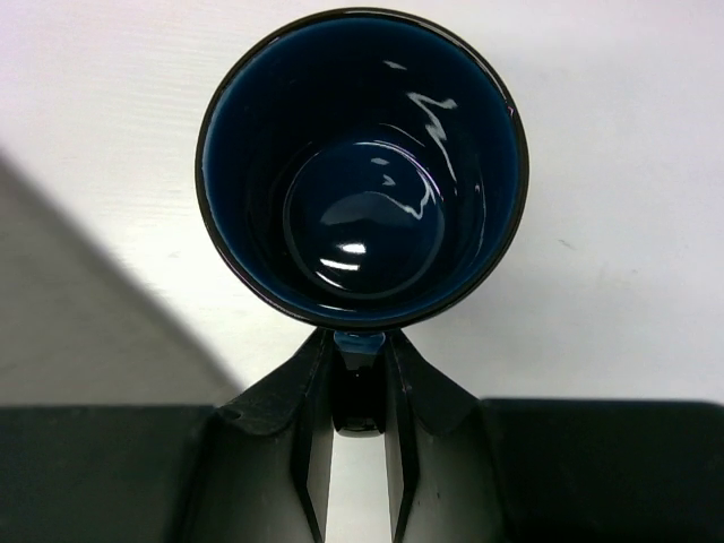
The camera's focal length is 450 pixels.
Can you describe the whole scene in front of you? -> I'm looking down into an empty dark blue mug with a glossy inside that reflects the light. Its handle points toward me and sits between my two dark gripper fingers. The surface around it is white and mostly bare, with a grey area on the left.
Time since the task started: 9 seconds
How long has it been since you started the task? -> 9 seconds
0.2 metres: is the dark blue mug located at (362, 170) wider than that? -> No.
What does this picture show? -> It shows a glossy dark blue mug seen from above on a white surface, with its handle between my gripper's two dark fingers.
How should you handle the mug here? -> Hold it firmly but gently by the handle and keep it level, since its glossy surface could be slippery or breakable.
